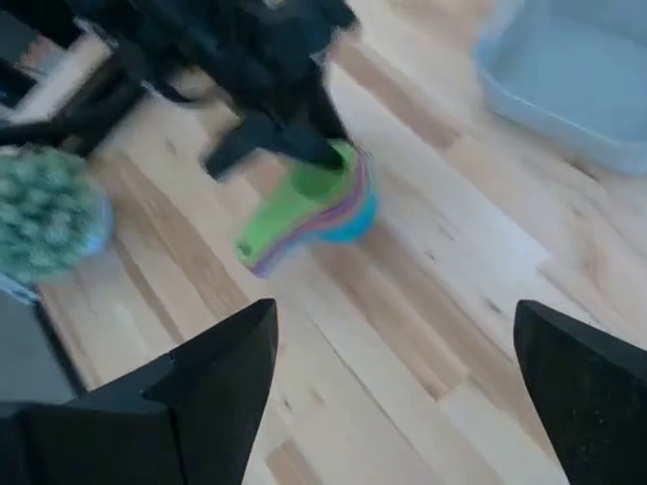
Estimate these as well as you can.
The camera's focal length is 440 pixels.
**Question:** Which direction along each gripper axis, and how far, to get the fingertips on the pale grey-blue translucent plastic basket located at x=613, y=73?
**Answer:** 244 mm to the right, 65 mm up and 366 mm forward

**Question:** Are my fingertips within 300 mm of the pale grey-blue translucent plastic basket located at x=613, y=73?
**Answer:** no

